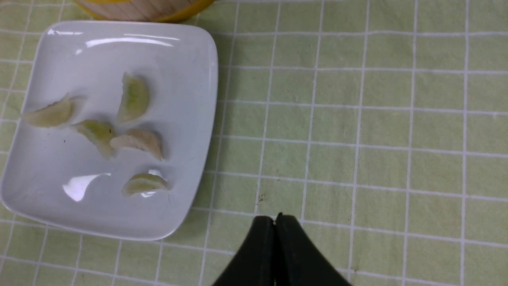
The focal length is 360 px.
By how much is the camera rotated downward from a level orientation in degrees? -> 72°
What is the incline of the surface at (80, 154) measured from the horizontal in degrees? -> 1°
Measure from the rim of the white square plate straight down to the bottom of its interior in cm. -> 1.7 centimetres
